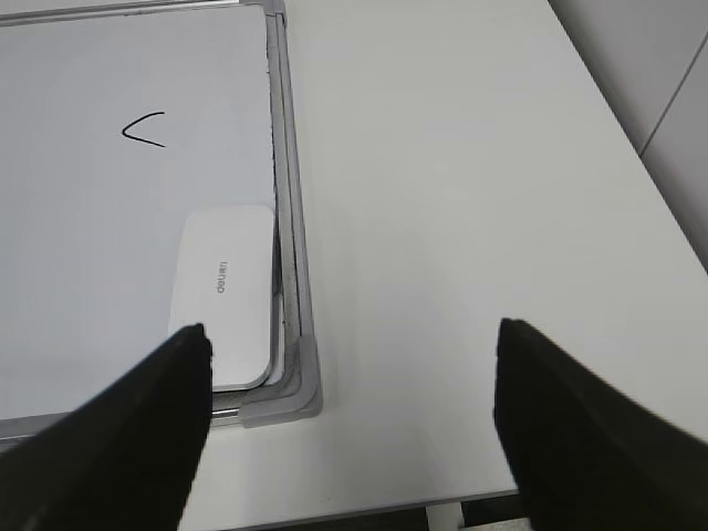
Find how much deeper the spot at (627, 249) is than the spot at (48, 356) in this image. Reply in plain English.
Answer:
The spot at (627, 249) is farther from the camera than the spot at (48, 356) by 5.6 cm.
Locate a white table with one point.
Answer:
(464, 199)
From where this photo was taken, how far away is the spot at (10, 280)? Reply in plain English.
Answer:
The depth at the spot at (10, 280) is 39.3 cm.
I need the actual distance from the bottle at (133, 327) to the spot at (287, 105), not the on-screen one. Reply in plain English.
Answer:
I can't spot any bottle.
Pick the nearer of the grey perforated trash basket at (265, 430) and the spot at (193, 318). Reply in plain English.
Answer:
I can't spot any grey perforated trash basket.
